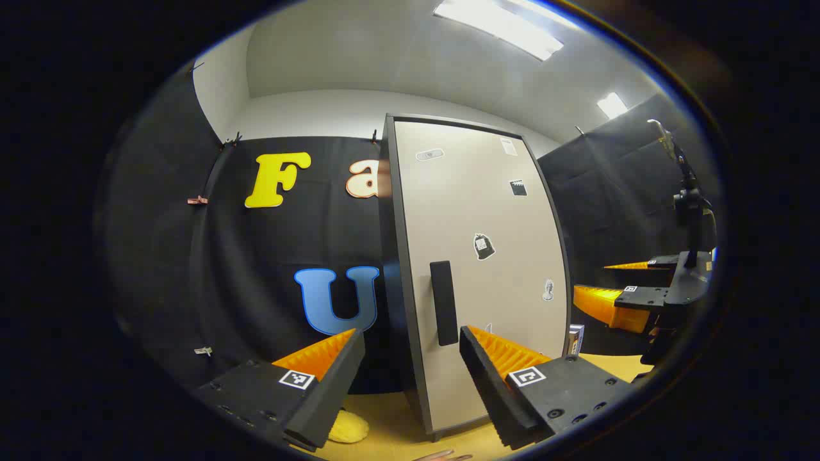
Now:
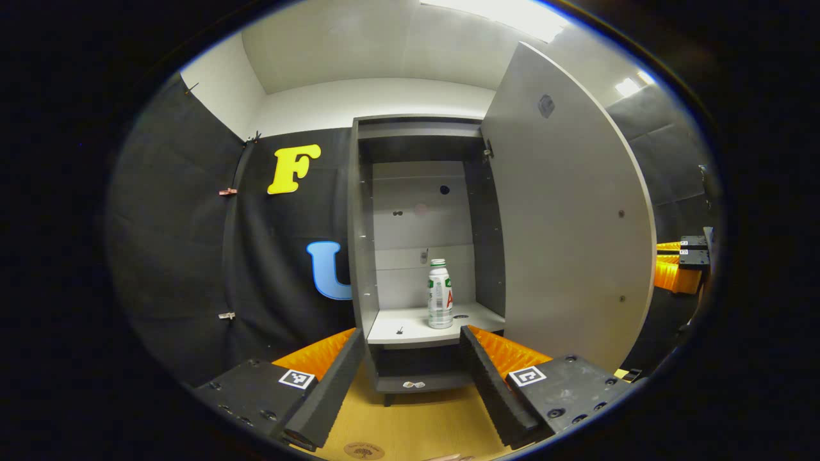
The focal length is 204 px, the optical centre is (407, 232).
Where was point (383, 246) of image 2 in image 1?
hidden
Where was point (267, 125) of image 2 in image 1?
[249, 128]
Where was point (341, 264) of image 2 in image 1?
[338, 296]
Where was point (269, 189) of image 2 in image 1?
[247, 202]
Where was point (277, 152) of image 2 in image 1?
[259, 158]
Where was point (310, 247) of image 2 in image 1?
[299, 275]
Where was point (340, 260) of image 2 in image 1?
[337, 291]
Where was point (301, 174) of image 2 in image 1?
[287, 186]
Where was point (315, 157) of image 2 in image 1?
[304, 167]
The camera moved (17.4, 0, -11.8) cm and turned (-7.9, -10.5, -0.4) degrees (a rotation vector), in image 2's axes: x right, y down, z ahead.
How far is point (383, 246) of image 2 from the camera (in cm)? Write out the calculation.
Same point in image 1: hidden, so can't triangulate
Estimated depth ≈ 71.4 cm
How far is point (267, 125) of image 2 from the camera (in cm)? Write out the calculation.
Same point in image 1: (249, 128)
Lens distortion: too large to triangulate
Estimated depth ≈ 95.7 cm
